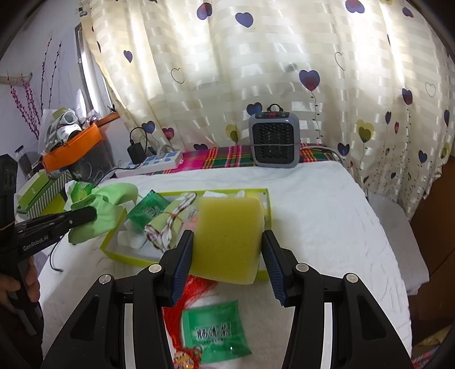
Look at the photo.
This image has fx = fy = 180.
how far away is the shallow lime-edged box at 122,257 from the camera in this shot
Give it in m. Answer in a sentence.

The shallow lime-edged box at 122,257 sits 0.224 m from the camera.

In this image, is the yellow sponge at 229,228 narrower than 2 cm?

no

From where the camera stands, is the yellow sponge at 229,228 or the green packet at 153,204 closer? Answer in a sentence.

Between the yellow sponge at 229,228 and the green packet at 153,204, the one that comes first in depth is the yellow sponge.

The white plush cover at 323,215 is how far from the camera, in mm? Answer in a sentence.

Measured from the camera, the white plush cover at 323,215 is 265 mm away.

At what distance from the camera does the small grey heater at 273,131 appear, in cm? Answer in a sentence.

From the viewpoint of this photo, the small grey heater at 273,131 is 36.3 cm away.

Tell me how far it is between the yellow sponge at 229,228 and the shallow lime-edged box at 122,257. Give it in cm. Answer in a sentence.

The direct distance between the yellow sponge at 229,228 and the shallow lime-edged box at 122,257 works out to 21.9 cm.

